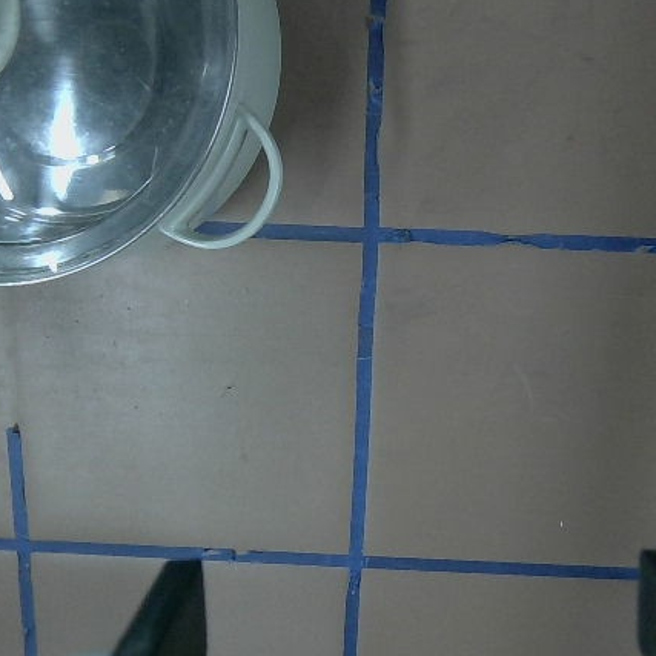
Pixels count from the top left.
forward distance from the jaw tips along the approach axis to the lid at (51, 80):
255 mm.
the lid at (51, 80) left-right relation to gripper:
Left.
Image vertical correction to aim the gripper at the lid at (51, 80):
Up.
